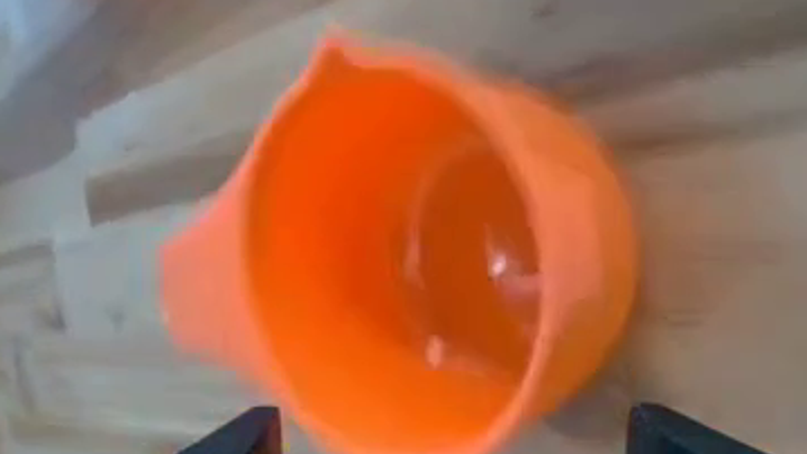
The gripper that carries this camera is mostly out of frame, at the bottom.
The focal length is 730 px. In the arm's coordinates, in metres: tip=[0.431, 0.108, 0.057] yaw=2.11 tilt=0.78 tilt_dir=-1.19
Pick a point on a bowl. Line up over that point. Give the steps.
Bowl: at (425, 266)
Going straight down, the gripper lands at: (543, 396)
Gap right in the picture ≈ -0.058 m
Gap up in the picture ≈ 0.010 m
Picture right, in the arm's axes = (cos(yaw), sin(yaw)) = (cos(2.11), sin(2.11)) = (-0.513, 0.858)
Picture up, in the arm's axes = (-sin(yaw), cos(yaw)) = (-0.858, -0.513)
Move = gap right · picture right + gap up · picture up = -0.058 · (-0.513, 0.858) + 0.010 · (-0.858, -0.513) = (0.021, -0.055) m
Target = tip + move = (0.431, 0.108) + (0.021, -0.055) = (0.452, 0.053) m
Distance to move = √(0.021² + (-0.055)²) = 0.059 m
Lined up before the move (within 0.02 m)? 0.059 ≥ 0.02, so no
